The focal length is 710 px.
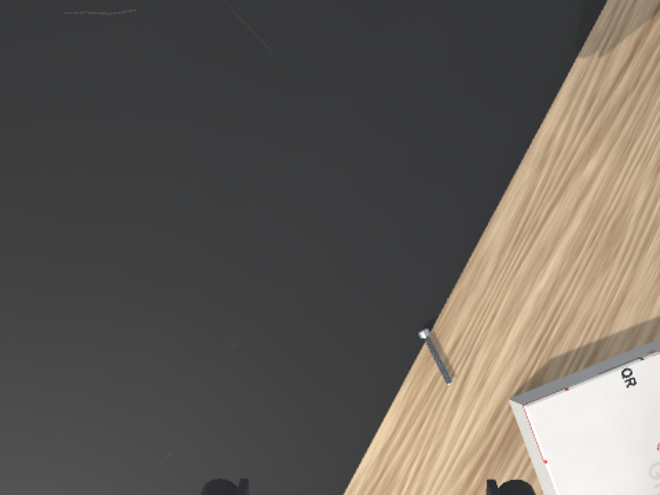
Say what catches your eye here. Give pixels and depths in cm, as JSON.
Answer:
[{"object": "bolt", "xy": [435, 355], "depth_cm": 30.2}]

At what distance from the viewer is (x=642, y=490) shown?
0.282m

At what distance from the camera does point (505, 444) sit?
0.303 m

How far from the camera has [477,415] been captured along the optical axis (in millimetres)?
304

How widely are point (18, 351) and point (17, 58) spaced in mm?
123

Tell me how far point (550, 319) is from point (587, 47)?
12.6 cm

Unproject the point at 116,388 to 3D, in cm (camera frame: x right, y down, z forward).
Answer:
(-8.8, 5.8, 30.0)

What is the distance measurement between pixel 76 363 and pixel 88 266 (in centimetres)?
4.1

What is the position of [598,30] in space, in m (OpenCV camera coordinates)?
(0.124, -0.100, 0.321)

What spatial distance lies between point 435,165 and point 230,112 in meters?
0.093

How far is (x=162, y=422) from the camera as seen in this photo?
29.9cm

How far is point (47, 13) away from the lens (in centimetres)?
31.2

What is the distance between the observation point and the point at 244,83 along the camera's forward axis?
31.3 cm

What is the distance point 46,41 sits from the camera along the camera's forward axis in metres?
0.311

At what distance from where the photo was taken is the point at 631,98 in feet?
1.047
